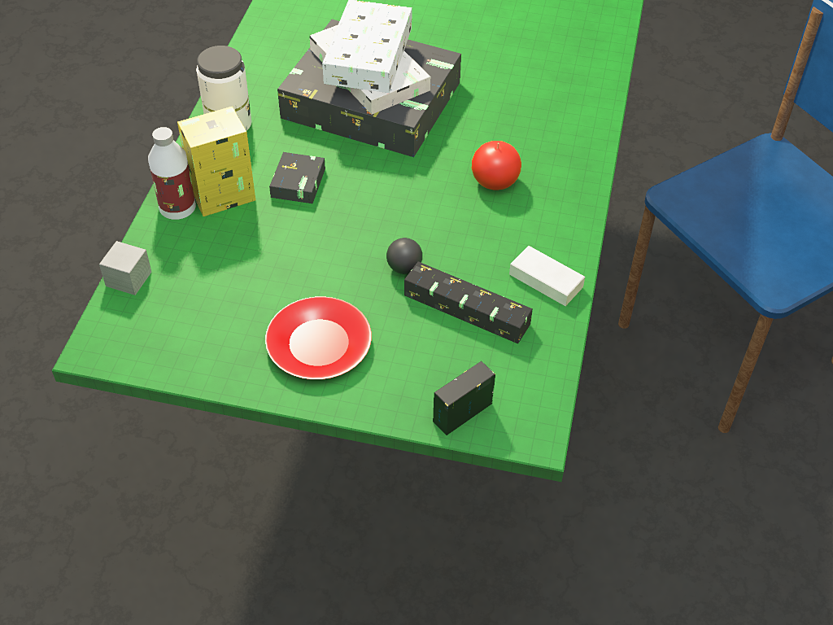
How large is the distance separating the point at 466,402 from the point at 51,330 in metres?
1.674

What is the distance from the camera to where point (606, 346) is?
2.913 meters

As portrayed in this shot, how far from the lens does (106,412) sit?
276.5 cm

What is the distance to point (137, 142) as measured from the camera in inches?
133.29

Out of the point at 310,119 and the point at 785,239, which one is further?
the point at 785,239

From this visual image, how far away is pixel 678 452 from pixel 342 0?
4.253 feet

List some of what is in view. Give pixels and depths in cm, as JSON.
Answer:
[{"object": "box", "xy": [468, 302], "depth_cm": 171.6}, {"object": "block", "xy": [547, 275], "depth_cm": 176.7}]

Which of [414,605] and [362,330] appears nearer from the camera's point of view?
[362,330]

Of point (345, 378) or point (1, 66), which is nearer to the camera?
point (345, 378)

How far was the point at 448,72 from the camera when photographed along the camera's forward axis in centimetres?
201.9

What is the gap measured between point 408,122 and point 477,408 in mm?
560

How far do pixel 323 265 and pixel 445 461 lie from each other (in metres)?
0.995

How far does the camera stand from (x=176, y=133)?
341.0cm

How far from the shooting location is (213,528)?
2.566 meters

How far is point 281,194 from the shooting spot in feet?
6.219

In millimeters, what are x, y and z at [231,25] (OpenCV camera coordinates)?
(-605, -938, 3753)

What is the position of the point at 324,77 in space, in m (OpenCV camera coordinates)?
(-0.154, -0.395, 1.933)

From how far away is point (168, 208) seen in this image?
1.855 meters
